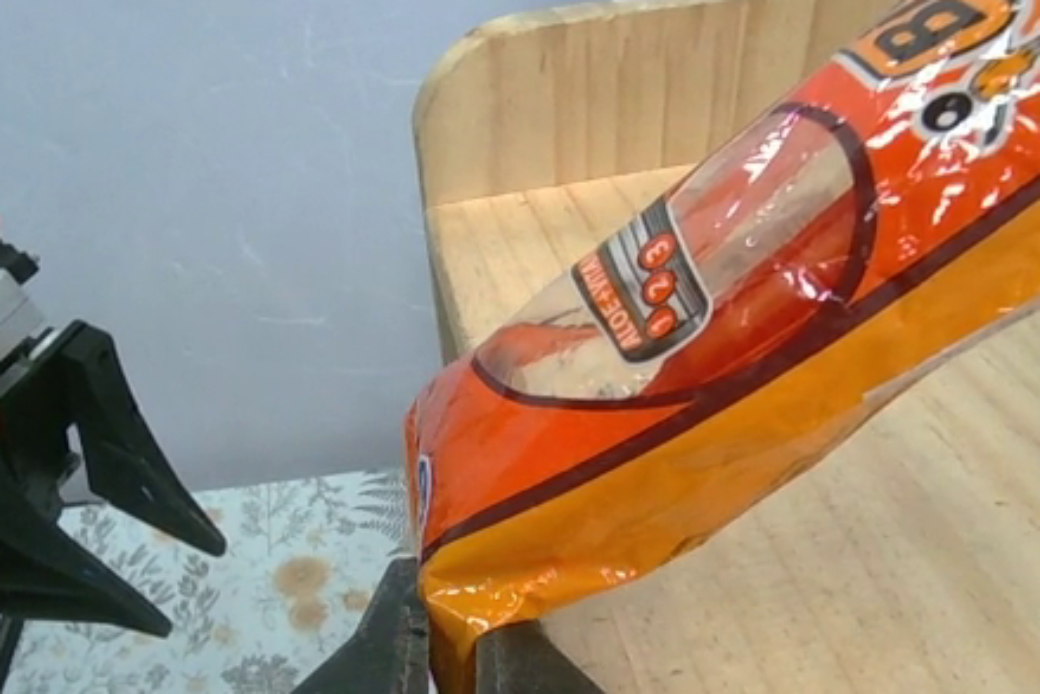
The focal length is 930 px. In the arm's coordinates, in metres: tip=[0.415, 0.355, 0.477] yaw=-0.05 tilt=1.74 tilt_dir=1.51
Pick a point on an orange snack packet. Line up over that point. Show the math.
Orange snack packet: pixel (1022, 121)
Going straight down, the gripper lands at: (459, 582)
Offset right in the picture ≈ 0.060 m
Offset up in the picture ≈ -0.012 m (measured in the arm's xy plane; from this camera angle, the point appears above the landing spot)
Picture right, in the arm's axes = (cos(yaw), sin(yaw)) = (cos(-0.05), sin(-0.05)) = (0.999, -0.050)
Picture up, in the arm's axes = (-sin(yaw), cos(yaw)) = (0.050, 0.999)
Move = offset right × picture right + offset up × picture up = 0.060 × (0.999, -0.050) + (-0.012) × (0.050, 0.999) = (0.059, -0.015) m
New position = tip + move = (0.415, 0.355) + (0.059, -0.015) = (0.474, 0.340) m
Distance to move = √(0.059² + (-0.015)²) = 0.061 m
Lined up before moving (within 0.02 m)? 0.061 ≥ 0.02, so no
